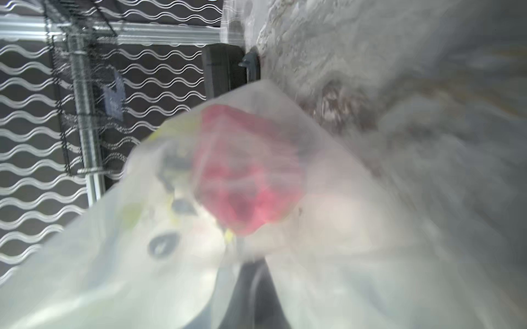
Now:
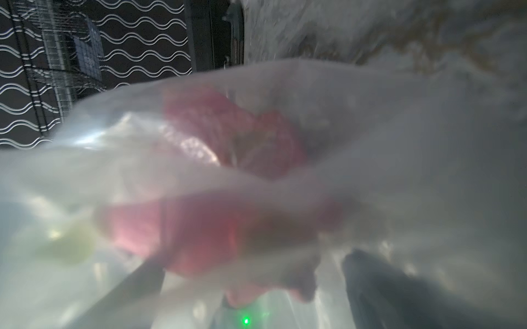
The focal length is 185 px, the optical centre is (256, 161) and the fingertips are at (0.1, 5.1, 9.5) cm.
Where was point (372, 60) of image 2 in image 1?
[402, 103]
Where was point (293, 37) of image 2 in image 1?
[315, 81]
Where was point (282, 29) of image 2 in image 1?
[303, 75]
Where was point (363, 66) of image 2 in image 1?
[393, 107]
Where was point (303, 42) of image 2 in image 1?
[327, 86]
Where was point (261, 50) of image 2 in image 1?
[281, 90]
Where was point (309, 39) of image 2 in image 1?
[334, 84]
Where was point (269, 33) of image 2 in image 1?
[289, 77]
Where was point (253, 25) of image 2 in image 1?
[270, 70]
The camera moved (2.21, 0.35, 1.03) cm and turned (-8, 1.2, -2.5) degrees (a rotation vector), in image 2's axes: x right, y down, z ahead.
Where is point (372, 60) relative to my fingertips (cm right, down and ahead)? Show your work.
Same point in image 1: (402, 103)
Lens distortion: small
Without the rotation = (402, 103) rotated by (8, -1.2, 2.5) degrees = (406, 81)
Parallax in x = 406 − 372 = 34 px
Pixels from centre = 406 − 256 = 150 px
Depth = (focal length × move right − pixels from centre × move ahead) / parallax = (185 × 2.21 − 150 × 1.03) / 34 = (408.85 − 154.5) / 34 = 254.35 / 34 = 7.5 cm
Right of the camera ≈ 4.7 cm
Down from the camera ≈ -3.9 cm
From the fingertips = (right, down, depth) − fingertips = (4.7, -3.9, 7.5) − (0.1, 5.1, 9.5) = (4.6, -9.0, -2.0) cm
Is that point where the fingertips would close? no
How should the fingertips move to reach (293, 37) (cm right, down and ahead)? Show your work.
Same point in image 1: (315, 81)
Lens distortion: small
Without the rotation = (315, 81) rotated by (8, -1.2, 2.5) degrees = (319, 52)
Parallax in x = 319 − 293 = 26 px
Pixels from centre = 319 − 256 = 63 px
Depth = (focal length × move right − pixels from centre × move ahead) / parallax = (185 × 2.21 − 63 × 1.03) / 26 = (408.85 − 64.89) / 26 = 343.96 / 26 = 13.2 cm
Right of the camera ≈ 2.6 cm
Down from the camera ≈ -8.3 cm
From the fingertips = (right, down, depth) − fingertips = (2.6, -8.3, 13.2) − (0.1, 5.1, 9.5) = (2.5, -13.4, 3.7) cm
Is that point where the fingertips would close? no
